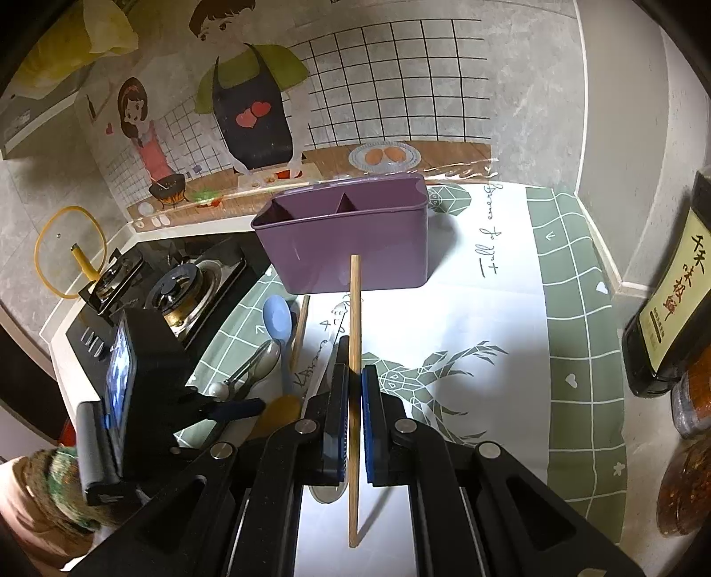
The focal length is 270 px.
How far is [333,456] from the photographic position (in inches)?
2.71

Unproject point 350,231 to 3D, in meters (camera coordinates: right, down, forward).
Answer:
(-0.003, -0.069, 0.262)

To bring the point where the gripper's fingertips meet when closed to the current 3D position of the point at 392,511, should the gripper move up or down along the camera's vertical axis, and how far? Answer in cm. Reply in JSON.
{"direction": "down", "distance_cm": 12.3}

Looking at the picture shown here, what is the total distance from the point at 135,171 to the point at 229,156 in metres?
0.450

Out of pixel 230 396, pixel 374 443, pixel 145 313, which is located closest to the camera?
pixel 374 443

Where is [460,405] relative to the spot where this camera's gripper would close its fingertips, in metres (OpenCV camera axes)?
(0.089, 0.053, 0.081)

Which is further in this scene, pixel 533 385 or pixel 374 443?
pixel 533 385

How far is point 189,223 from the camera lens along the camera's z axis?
0.650 meters

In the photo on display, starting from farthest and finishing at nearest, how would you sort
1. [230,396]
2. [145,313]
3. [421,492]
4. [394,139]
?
[394,139] > [230,396] > [145,313] > [421,492]

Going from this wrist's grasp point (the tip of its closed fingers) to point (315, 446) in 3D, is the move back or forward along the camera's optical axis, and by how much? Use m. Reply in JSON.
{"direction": "back", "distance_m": 0.056}

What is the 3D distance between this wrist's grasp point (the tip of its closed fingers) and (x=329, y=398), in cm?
3.6

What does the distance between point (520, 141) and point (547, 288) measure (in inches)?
8.33

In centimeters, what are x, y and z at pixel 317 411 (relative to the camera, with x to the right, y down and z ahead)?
(-1.3, 3.9, 9.0)

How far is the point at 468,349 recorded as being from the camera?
24.4cm

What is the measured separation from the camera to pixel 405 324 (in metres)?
0.281

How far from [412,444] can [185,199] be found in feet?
2.577

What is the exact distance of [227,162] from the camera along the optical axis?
47.9 cm

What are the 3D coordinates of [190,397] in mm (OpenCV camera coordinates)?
(-141, 83, 195)

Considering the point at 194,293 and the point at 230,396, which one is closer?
the point at 230,396

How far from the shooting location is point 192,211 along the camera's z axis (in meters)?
0.616

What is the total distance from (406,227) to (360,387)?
0.595 ft

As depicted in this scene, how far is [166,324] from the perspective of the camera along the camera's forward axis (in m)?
0.130

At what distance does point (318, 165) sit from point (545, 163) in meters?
0.371

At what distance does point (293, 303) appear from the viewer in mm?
336

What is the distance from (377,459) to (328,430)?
0.018 meters

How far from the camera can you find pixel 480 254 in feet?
1.065
